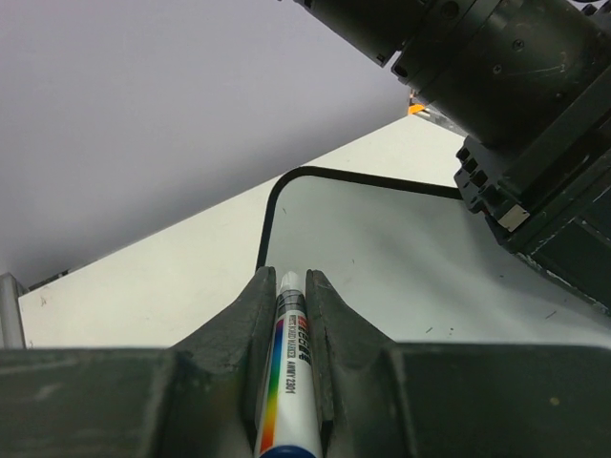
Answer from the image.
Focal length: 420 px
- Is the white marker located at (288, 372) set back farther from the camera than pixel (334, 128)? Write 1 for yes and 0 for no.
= 0
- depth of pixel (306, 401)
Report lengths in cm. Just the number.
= 8.1
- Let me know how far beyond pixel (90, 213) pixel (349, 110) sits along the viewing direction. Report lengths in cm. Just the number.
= 18.2
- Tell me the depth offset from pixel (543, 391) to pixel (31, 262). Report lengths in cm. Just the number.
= 52.7
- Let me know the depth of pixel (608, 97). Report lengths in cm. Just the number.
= 13.3
